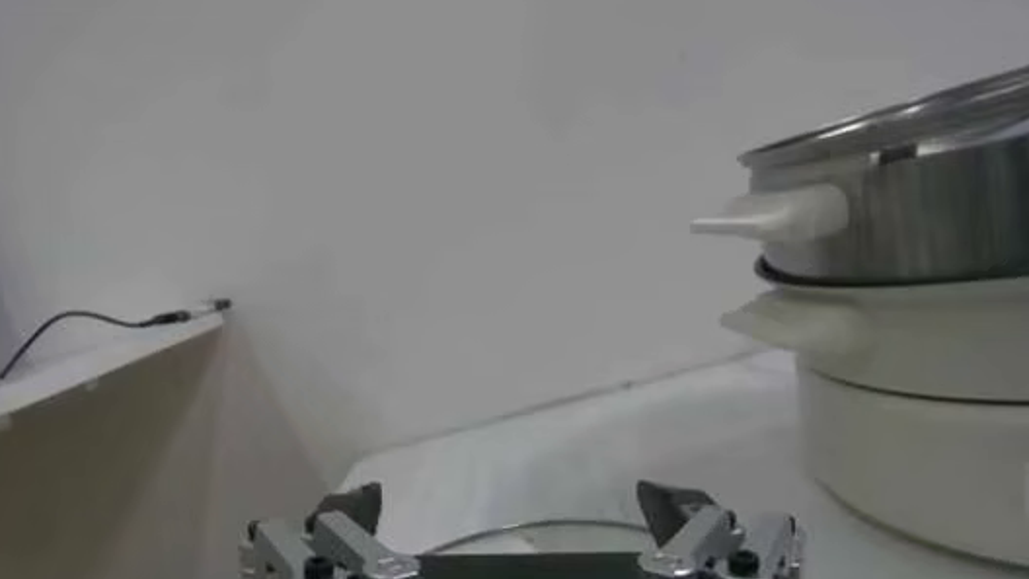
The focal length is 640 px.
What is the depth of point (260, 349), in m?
0.758
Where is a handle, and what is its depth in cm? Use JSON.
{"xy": [790, 217], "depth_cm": 31.0}
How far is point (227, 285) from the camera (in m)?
0.745
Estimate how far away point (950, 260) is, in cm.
27.2
